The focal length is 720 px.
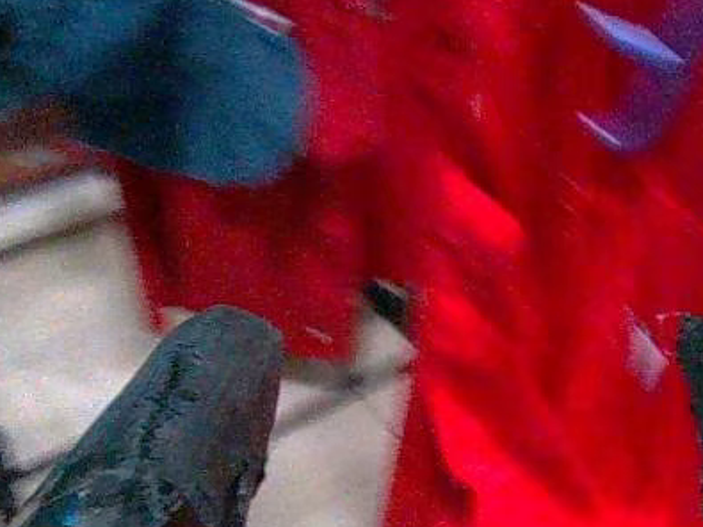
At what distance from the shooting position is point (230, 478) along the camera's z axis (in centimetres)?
7.5

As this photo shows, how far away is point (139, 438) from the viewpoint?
0.223ft

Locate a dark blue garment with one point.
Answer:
(114,63)

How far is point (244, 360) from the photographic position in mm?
87

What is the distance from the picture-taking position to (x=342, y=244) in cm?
89.7

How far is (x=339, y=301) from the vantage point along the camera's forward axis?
0.934m

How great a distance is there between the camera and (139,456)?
0.217 ft

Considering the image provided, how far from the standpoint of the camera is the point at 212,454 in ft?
0.234
